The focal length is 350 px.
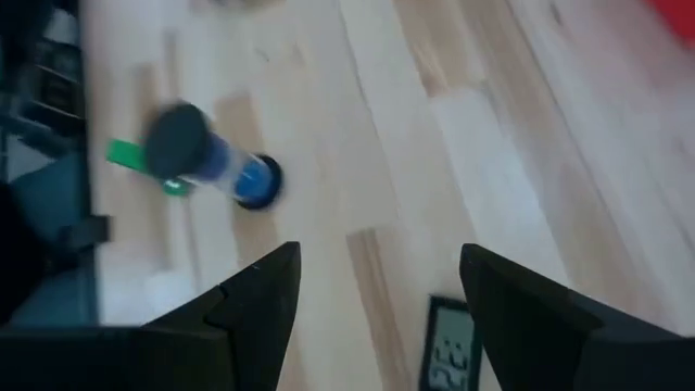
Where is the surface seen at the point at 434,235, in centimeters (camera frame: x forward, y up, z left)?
(24.3, -2.6, -6.0)

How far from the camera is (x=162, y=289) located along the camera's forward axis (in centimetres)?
29.4

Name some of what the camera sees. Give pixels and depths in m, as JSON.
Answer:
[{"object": "green clip", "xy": [128, 155], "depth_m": 0.288}, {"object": "dark-capped hourglass", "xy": [206, 173], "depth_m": 0.209}]

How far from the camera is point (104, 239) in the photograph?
0.319 metres

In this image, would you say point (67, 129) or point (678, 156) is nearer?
point (678, 156)

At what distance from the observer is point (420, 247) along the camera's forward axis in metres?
0.244

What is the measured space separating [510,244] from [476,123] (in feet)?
0.287

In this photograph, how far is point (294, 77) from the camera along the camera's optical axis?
0.301 meters

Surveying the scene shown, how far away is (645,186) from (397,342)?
182 mm

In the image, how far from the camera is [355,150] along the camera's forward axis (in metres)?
0.272

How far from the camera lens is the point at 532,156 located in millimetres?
236

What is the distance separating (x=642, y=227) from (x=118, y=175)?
1.359 ft

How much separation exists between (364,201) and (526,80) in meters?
0.142

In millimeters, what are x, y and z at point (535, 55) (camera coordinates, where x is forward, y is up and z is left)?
(249, 100, -134)

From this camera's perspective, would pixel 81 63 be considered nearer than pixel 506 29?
No

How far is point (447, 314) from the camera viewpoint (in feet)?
0.714

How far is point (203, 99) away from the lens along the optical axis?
1.063ft

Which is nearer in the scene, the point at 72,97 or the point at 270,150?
the point at 270,150
